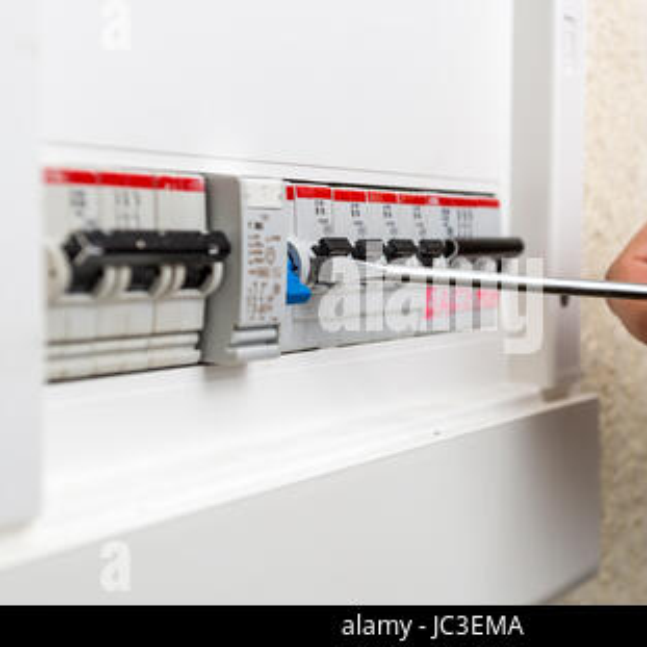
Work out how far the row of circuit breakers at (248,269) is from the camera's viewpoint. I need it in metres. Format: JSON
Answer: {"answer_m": 0.345}
